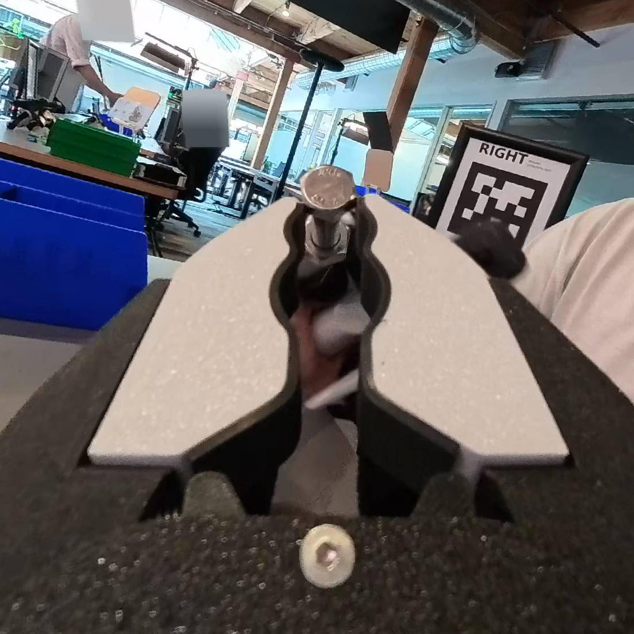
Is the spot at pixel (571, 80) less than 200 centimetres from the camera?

no

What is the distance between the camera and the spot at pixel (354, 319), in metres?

approximately 0.261 metres

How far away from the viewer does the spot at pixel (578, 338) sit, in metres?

approximately 0.436 metres

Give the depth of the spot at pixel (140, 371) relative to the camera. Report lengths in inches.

approximately 3.1 inches

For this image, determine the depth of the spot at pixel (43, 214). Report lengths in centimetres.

approximately 36.9 centimetres

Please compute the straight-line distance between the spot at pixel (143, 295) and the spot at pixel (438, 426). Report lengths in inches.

approximately 2.4 inches

